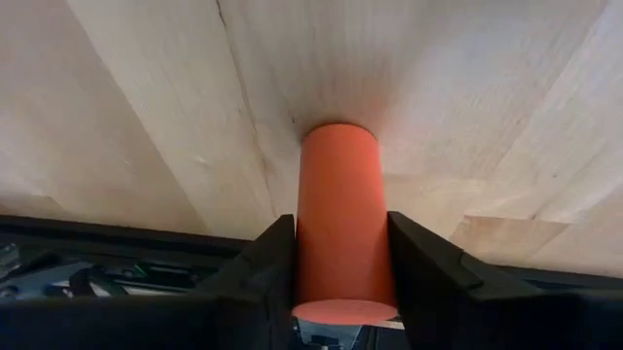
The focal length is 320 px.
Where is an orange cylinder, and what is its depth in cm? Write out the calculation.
Location: (339, 195)
Edge pixels: (297, 224), (386, 224)
Span in the image = 386 - 297 = 89 px
True span ≈ 2.6 cm
Depth = focal length * true span / span in the image = 320 * 2.6 / 89 = 9.3 cm
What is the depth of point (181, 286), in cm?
21.1
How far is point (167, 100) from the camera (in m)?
0.11
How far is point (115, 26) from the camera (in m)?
0.09
